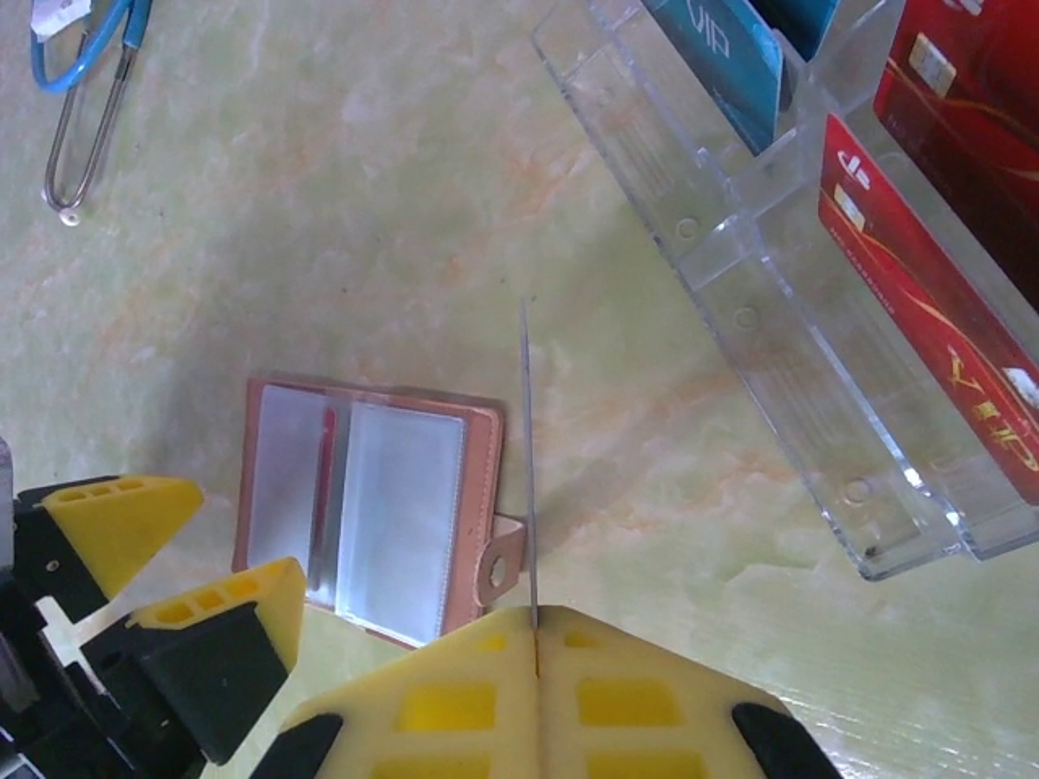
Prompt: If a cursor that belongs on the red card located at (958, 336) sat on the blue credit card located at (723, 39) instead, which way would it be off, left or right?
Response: left

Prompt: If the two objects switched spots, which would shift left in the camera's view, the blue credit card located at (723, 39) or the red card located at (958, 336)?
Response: the red card

